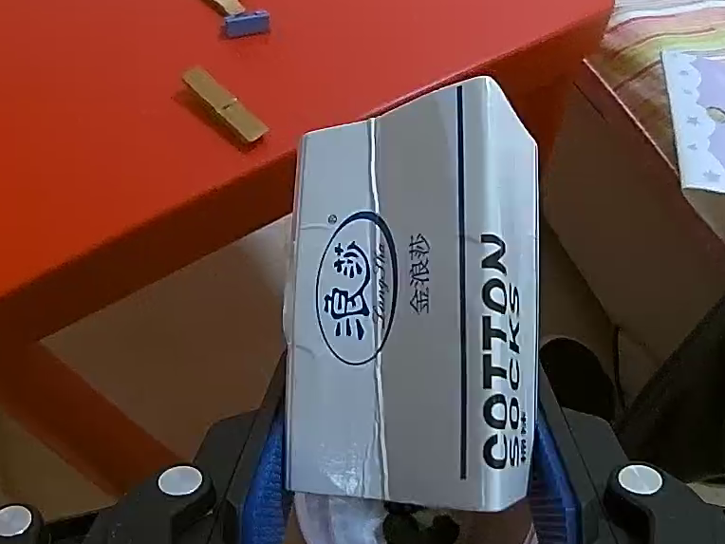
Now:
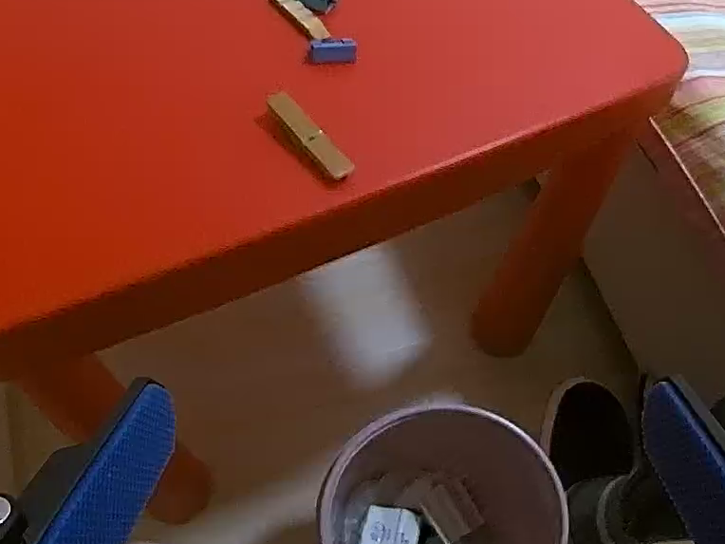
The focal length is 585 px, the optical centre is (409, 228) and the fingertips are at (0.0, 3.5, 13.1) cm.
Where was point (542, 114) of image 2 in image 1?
[459, 63]
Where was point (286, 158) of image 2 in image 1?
[203, 129]
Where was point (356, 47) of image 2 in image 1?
[270, 18]
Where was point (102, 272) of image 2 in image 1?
[33, 258]
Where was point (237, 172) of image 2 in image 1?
[156, 148]
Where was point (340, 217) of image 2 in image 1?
[255, 179]
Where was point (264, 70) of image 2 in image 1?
[182, 50]
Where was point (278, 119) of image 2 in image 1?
[194, 93]
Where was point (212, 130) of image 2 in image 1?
[132, 112]
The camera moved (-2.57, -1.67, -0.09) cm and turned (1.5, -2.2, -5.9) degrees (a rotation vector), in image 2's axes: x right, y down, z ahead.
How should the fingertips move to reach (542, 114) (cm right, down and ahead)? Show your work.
In image 1: (459, 63)
Lens distortion: small
Without the rotation = (459, 63) rotated by (-1.5, 2.2, 5.9) degrees = (497, 86)
Disparity in x = 497 - 542 = -45 px
Pixels from centre = 497 - 409 = 88 px
Depth = (focal length × move right - pixels from centre × move ahead) / disparity = (585 × (-2.57) - 88 × (-0.09)) / (-45) = (-1503.45 - (-7.92)) / (-45) = -1495.53 / (-45) = 33.2 cm
Right of the camera ≈ 7.8 cm
Down from the camera ≈ -6.7 cm
Offset = (right, down, depth) - fingertips = (7.8, -6.7, 33.2) - (0.0, 3.5, 13.1) = (7.8, -10.2, 20.1) cm
Between the fingers? no
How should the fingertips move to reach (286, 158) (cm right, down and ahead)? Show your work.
In image 1: (203, 129)
Lens distortion: too large to triangulate
Depth ≈ 27.8 cm
Right of the camera ≈ -6.0 cm
Down from the camera ≈ -3.4 cm
Offset = (right, down, depth) - fingertips = (-6.0, -3.4, 27.8) - (0.0, 3.5, 13.1) = (-6.0, -6.9, 14.7) cm
Between the fingers? no
